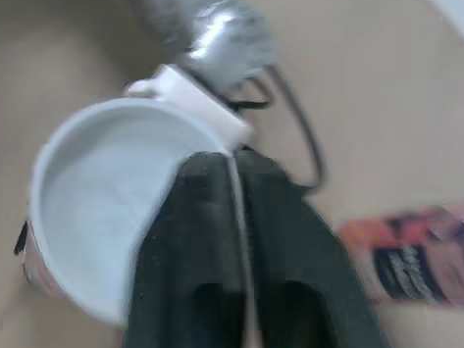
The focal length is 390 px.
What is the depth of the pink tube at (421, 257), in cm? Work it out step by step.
True size ≈ 5.7 cm
Endpoints: (421, 210), (421, 300)
Size in the image = 300 - 210 = 90 px
Depth = focal length * true size / size in the image = 390 * 5.7 / 90 = 24.7 cm
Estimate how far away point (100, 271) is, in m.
0.096
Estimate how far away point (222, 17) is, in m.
0.241
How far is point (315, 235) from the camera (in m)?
0.066
